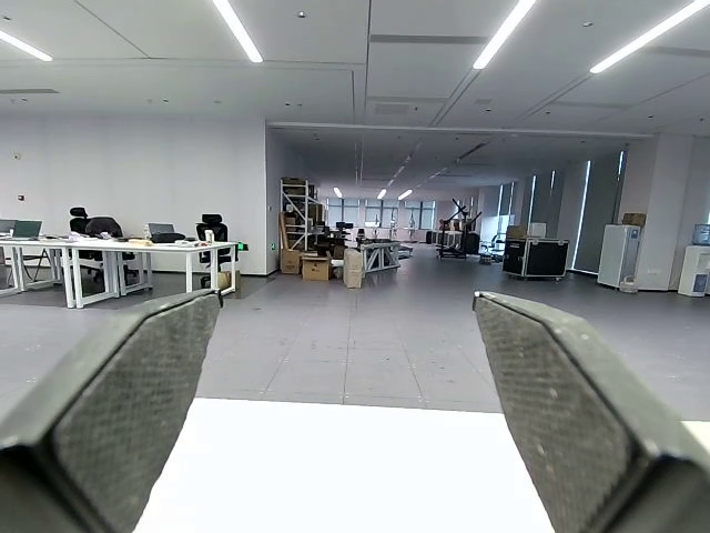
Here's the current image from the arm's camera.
- distance from camera to the spot at pixel (148, 430)?
1) 0.051 metres
2) 0.078 metres
- 2)
- What is the direct line distance between the spot at pixel (168, 372) and the spot at pixel (523, 426)?
1) 0.138 metres
2) 0.084 metres
- 2)
- what depth is the spot at pixel (202, 309) at
1) 0.045 metres
2) 0.149 metres
3) 0.082 metres
- 3)
- How much distance lies between the spot at pixel (202, 309) and the spot at pixel (148, 430), point to point?
1) 0.015 metres
2) 0.030 metres
3) 0.062 metres
- 2)
- Give me the depth of the spot at pixel (36, 490).
1) 0.040 metres
2) 0.120 metres
3) 0.069 metres
- 3)
- Say the depth of the spot at pixel (98, 333).
1) 0.046 metres
2) 0.072 metres
3) 0.030 metres
- 2)
